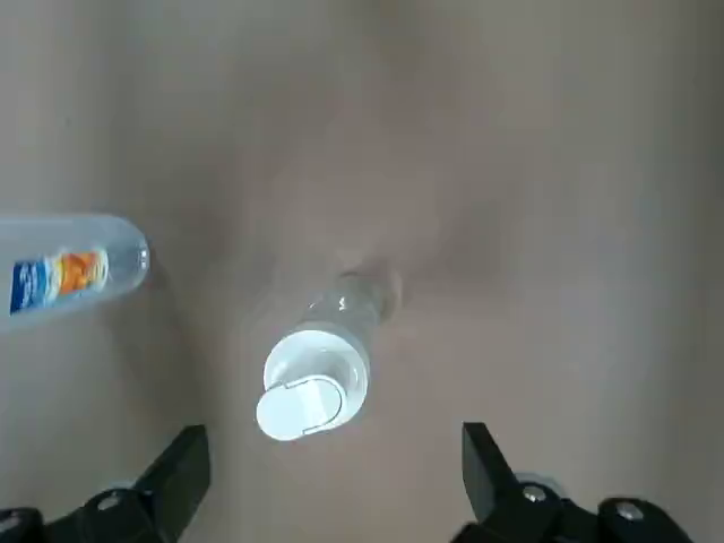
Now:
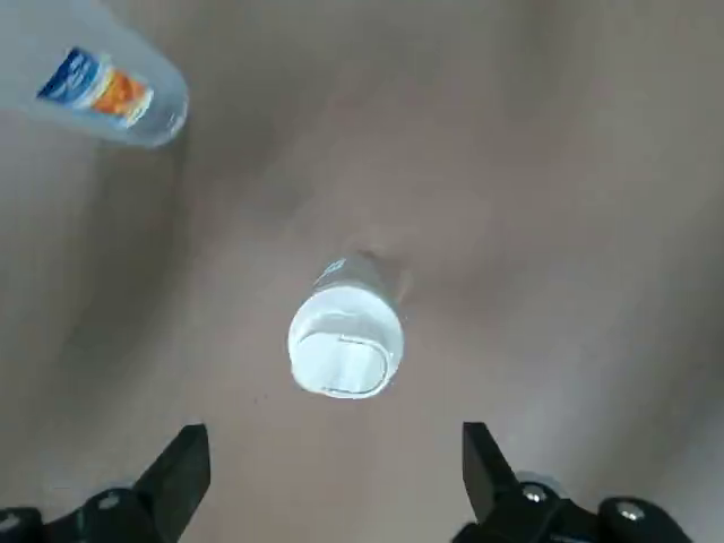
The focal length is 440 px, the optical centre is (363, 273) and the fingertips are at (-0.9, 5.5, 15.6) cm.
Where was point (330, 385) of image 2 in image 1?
[302, 427]
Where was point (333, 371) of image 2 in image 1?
[297, 415]
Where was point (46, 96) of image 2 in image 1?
[18, 309]
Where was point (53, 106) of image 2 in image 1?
[30, 311]
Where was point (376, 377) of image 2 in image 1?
[334, 405]
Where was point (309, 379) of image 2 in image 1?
[275, 431]
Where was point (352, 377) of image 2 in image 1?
[315, 412]
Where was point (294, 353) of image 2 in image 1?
[258, 414]
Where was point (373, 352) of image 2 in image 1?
[324, 384]
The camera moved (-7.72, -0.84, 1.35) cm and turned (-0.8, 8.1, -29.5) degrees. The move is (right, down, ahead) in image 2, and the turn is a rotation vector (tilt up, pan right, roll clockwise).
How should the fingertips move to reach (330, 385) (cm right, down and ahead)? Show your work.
Same point in image 1: (302, 427)
Lens distortion: small
Corrected for the turn = (302, 427) rotated by (0.8, -8.1, 29.5) degrees = (170, 359)
Disparity in x = 170 - 330 = -160 px
Pixels from centre = 170 - 363 = -193 px
Depth = (focal length * move right - pixels from centre * move ahead) / disparity = (440 * (-7.72) - (-193) * 1.35) / (-160) = (-3396.8 - (-260.55)) / (-160) = -3136.25 / (-160) = 19.6 cm
Right of the camera = (x - centre x) * depth / focal length = (330 - 363) * 19.6 / 440 = -1.5 cm
Down from the camera = (y - centre y) * depth / focal length = (385 - 273) * 19.6 / 440 = 5.0 cm
Offset = (right, down, depth) - fingertips = (-1.5, 5.0, 19.6) - (-0.9, 5.5, 15.6) = (-0.6, -0.5, 4.0) cm
Between the fingers? no
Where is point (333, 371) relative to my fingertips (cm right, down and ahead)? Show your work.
Same point in image 1: (297, 415)
Lens distortion: small
Corrected for the turn = (297, 415) rotated by (0.8, -8.1, 29.5) degrees = (171, 346)
Disparity in x = 171 - 333 = -162 px
Pixels from centre = 171 - 363 = -192 px
Depth = (focal length * move right - pixels from centre * move ahead) / disparity = (440 * (-7.72) - (-192) * 1.35) / (-162) = (-3396.8 - (-259.2)) / (-162) = -3137.6 / (-162) = 19.4 cm
Right of the camera = (x - centre x) * depth / focal length = (333 - 363) * 19.4 / 440 = -1.3 cm
Down from the camera = (y - centre y) * depth / focal length = (371 - 273) * 19.4 / 440 = 4.3 cm
Offset = (right, down, depth) - fingertips = (-1.3, 4.3, 19.4) - (-0.9, 5.5, 15.6) = (-0.4, -1.2, 3.8) cm
Between the fingers? no
